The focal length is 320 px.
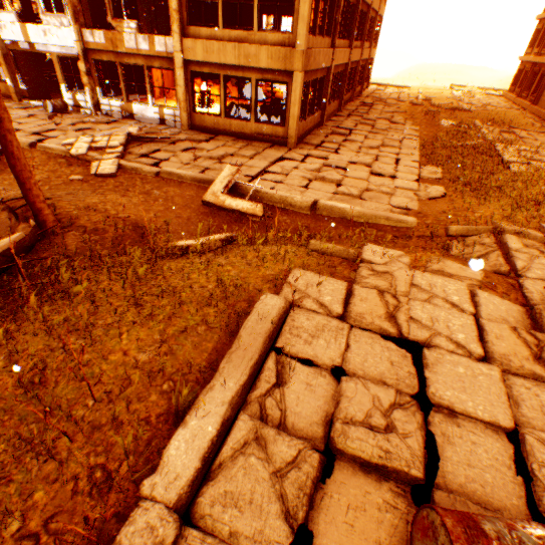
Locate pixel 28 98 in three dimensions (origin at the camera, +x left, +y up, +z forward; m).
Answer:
(12.72, 9.05, 16.86)

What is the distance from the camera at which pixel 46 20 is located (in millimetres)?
14205

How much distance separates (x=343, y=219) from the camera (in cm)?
864

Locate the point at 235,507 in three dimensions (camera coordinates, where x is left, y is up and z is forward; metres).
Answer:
(0.27, -1.73, 2.34)

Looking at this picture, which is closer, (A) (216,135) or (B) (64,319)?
(B) (64,319)

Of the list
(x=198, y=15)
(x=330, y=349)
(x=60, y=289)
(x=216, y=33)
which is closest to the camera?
(x=330, y=349)

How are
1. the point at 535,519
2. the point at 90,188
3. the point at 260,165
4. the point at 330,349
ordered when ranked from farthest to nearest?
the point at 260,165
the point at 90,188
the point at 330,349
the point at 535,519

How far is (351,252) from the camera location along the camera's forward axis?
5.49 meters

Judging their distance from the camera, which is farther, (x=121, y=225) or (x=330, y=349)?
(x=121, y=225)

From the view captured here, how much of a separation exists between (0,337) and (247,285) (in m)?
2.87

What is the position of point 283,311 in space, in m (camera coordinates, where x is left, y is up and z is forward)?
(-0.14, -0.50, 4.10)

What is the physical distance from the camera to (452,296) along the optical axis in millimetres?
4655

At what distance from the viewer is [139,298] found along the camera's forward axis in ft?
13.0

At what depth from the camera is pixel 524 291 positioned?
509 cm

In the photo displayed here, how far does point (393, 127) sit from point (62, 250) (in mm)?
17643

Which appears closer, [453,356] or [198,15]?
[453,356]

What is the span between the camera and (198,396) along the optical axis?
120 inches

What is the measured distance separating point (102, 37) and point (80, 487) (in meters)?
16.9

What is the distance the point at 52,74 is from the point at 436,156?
27.1 m

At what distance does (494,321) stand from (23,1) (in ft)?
119

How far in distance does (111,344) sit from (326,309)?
2.65 m

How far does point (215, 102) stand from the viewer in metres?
19.2

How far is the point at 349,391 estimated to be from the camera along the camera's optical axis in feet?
10.4
